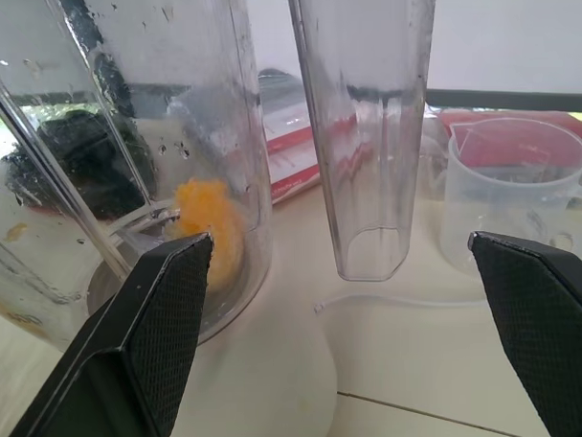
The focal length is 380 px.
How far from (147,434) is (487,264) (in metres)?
0.08

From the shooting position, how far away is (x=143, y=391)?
0.200 ft

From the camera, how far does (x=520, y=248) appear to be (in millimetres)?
81

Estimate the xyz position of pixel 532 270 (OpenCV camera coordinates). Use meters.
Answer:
(0.048, 0.010, 0.076)

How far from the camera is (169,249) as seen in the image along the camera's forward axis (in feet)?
0.27

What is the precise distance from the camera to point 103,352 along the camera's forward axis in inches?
2.20

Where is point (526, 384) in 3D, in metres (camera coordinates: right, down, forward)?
(0.049, 0.034, 0.078)

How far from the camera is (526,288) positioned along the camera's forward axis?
78 millimetres

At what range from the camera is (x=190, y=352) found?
0.08m

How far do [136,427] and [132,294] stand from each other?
22mm

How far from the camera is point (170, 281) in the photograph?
73 millimetres

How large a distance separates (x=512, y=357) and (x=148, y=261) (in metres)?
0.08

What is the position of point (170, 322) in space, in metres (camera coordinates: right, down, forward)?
(-0.023, 0.020, 0.072)

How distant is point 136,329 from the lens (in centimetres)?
6.0

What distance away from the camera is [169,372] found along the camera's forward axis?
69 millimetres
